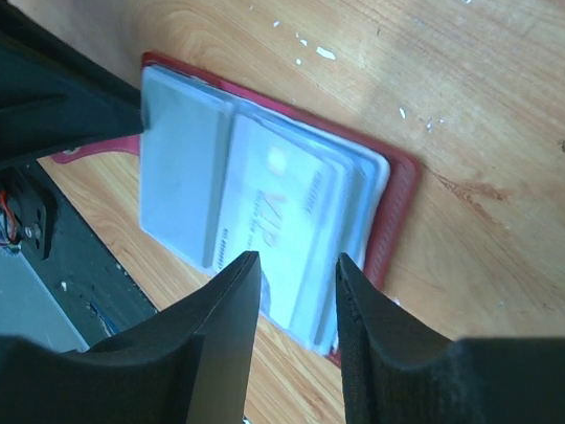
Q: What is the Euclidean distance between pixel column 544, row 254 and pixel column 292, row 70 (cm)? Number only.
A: 11.4
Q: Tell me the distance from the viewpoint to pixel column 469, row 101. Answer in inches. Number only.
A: 5.4
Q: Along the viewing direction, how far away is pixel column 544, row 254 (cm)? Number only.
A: 13.5
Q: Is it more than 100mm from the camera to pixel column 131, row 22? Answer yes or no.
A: yes
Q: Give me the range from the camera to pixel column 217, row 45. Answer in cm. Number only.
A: 20.4
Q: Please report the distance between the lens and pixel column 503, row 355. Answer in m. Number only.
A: 0.031
